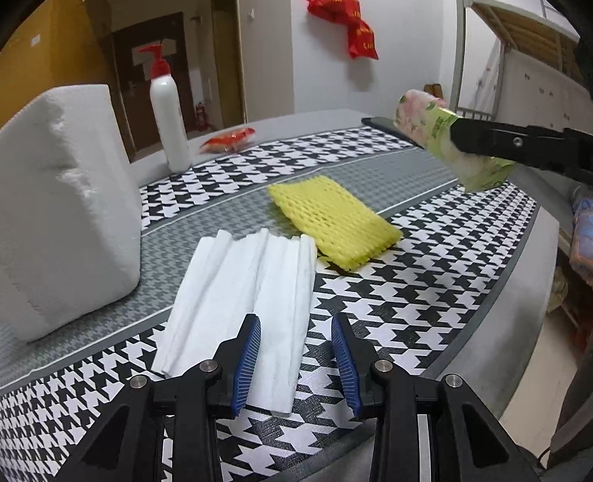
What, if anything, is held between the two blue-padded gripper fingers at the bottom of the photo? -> Nothing
Depth estimate for the spot at (227, 165), please. -> 12.4 inches.
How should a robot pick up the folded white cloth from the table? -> Pinch a raised fold and lift gently
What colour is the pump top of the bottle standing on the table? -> The pump top is red.
Find the depth of the houndstooth cloth at pixel (391, 305). -> About 5.8 inches.
